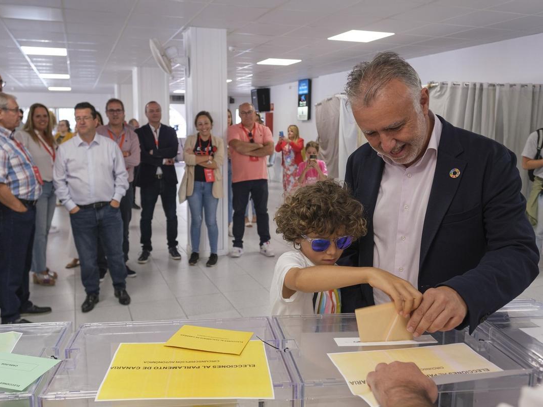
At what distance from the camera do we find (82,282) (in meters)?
3.99

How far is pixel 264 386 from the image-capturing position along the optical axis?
94 centimetres

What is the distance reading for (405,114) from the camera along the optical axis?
1.28 metres

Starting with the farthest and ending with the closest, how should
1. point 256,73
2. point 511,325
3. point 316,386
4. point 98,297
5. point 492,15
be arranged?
point 256,73 → point 492,15 → point 98,297 → point 511,325 → point 316,386

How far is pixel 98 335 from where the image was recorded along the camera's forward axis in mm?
1164

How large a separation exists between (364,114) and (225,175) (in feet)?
15.5

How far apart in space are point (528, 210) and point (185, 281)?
368 cm

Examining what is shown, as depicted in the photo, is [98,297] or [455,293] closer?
[455,293]

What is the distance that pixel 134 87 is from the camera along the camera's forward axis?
10.6 m

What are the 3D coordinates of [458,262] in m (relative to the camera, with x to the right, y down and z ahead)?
(0.55, 0.17, 1.40)

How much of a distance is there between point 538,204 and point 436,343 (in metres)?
4.47

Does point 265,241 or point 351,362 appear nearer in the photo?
point 351,362

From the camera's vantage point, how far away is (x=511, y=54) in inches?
257

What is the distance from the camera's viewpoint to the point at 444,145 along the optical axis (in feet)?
4.63

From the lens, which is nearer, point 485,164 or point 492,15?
point 485,164

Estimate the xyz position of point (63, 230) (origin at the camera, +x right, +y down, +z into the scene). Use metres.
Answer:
(-3.17, 0.42, 7.14)

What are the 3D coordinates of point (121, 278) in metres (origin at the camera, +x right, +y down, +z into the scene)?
(-1.33, 0.66, 4.17)

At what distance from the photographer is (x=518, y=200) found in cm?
132

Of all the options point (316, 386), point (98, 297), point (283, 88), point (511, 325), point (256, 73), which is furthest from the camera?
point (283, 88)

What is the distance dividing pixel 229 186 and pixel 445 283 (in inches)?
216

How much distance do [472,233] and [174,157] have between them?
4.49 m

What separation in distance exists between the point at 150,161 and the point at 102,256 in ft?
3.98

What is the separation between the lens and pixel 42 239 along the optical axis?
440 cm
